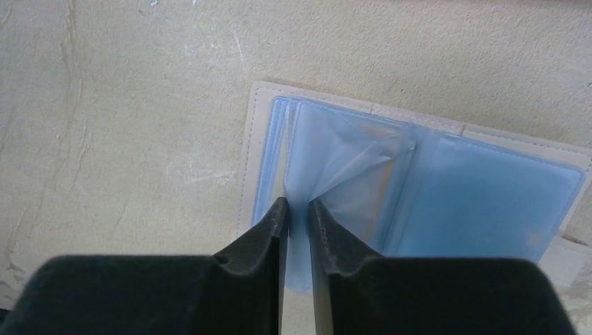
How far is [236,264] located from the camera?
0.070 meters

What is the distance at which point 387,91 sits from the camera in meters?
0.143

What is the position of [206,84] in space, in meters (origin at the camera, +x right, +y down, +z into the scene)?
(-0.047, -0.044, 0.150)

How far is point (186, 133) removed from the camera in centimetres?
15.9

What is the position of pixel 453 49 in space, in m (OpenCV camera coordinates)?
(0.068, -0.055, 0.135)

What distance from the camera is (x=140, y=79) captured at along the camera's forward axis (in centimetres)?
15.3

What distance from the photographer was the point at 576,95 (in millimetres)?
136

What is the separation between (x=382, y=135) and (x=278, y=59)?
0.061 meters

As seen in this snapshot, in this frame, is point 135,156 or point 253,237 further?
point 135,156

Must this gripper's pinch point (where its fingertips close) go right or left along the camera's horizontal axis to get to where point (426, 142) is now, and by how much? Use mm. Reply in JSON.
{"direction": "right", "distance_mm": 62}

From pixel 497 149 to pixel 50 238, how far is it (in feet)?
0.854

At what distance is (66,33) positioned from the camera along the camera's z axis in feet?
0.489

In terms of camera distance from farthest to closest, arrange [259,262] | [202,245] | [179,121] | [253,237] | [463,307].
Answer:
1. [202,245]
2. [179,121]
3. [253,237]
4. [259,262]
5. [463,307]

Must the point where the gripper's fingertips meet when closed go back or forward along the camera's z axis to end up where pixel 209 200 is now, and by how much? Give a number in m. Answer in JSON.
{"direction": "forward", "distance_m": 0.019}

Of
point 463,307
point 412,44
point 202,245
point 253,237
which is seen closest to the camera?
point 463,307

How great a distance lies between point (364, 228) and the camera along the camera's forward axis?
0.530 ft

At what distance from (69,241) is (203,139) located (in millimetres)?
114

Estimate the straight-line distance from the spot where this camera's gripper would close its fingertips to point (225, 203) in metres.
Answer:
0.045

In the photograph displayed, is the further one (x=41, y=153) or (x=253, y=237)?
(x=41, y=153)

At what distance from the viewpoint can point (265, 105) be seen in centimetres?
15.0

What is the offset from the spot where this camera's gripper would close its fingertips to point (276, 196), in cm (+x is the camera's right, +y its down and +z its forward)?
(-1.2, -0.2, 1.4)

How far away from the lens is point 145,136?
6.35 inches

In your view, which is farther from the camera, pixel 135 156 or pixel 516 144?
pixel 135 156

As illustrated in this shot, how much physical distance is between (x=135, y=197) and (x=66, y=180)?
0.042 meters

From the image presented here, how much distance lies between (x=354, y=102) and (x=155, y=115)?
0.103 meters

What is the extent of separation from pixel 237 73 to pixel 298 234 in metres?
0.084

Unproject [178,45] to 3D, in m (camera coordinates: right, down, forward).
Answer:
(-0.060, -0.062, 0.146)
